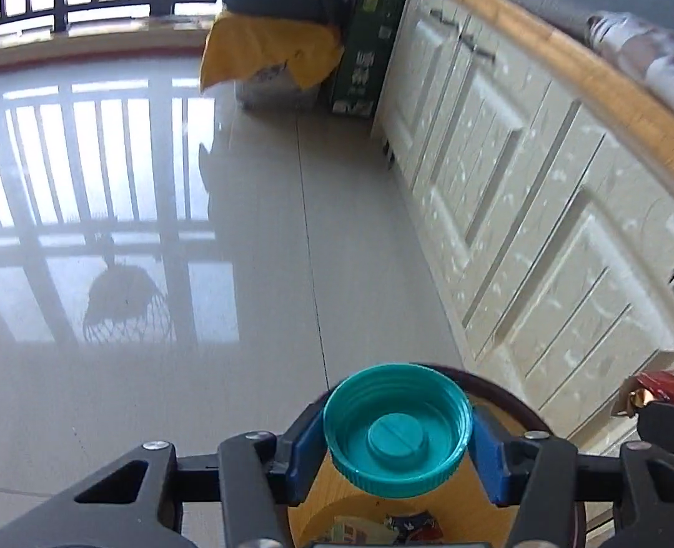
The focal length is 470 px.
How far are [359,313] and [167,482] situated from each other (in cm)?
70.2

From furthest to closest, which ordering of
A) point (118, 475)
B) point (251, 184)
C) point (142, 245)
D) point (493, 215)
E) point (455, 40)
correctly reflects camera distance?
point (251, 184) → point (142, 245) → point (455, 40) → point (493, 215) → point (118, 475)

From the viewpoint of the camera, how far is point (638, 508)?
0.060 metres

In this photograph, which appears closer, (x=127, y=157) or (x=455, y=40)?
(x=455, y=40)

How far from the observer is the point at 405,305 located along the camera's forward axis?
806 millimetres

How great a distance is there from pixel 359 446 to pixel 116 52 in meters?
1.830

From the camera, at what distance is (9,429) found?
0.524 metres

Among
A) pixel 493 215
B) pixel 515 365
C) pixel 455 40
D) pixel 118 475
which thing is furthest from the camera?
pixel 455 40

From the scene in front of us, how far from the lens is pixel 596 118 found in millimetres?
391

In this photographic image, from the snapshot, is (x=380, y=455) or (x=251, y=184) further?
(x=251, y=184)

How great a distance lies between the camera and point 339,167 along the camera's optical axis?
3.588 ft

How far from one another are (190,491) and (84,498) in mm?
26

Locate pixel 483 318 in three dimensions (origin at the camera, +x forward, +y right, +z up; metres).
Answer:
(0.622, 0.202, -0.061)

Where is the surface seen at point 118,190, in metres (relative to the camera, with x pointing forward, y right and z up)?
(0.926, -0.477, 0.183)

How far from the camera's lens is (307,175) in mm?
1050

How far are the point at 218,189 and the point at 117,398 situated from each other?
1.695ft

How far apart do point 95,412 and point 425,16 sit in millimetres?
922

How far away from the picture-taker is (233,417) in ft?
2.000

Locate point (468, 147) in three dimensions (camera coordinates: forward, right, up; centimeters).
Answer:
(67.9, 19.8, 19.6)

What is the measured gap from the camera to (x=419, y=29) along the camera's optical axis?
0.885 metres

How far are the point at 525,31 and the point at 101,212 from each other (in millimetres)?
822

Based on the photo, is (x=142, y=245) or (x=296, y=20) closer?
(x=142, y=245)

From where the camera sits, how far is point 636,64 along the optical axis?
0.286 m
